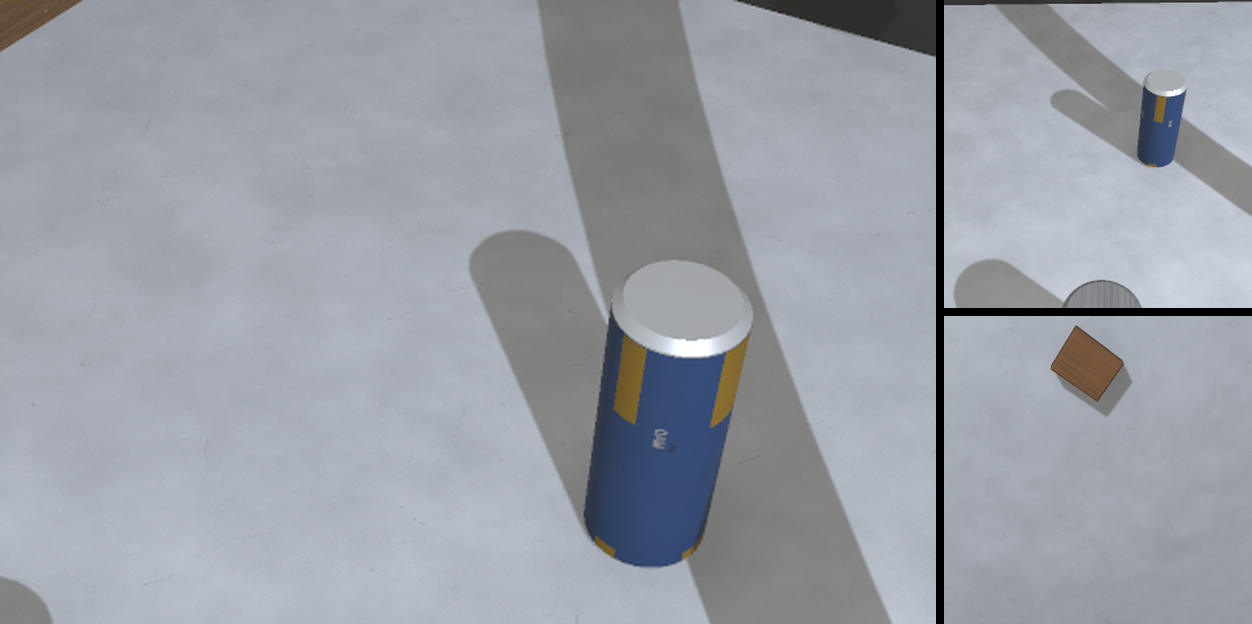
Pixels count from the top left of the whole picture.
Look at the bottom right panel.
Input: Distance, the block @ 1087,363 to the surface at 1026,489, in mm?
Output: around 130 mm
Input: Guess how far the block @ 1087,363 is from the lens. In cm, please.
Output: around 31 cm
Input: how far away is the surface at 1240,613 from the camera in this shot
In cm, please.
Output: around 47 cm
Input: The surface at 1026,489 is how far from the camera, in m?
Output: around 0.37 m
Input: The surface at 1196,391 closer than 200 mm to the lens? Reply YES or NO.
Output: NO
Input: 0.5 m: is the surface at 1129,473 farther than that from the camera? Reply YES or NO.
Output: NO
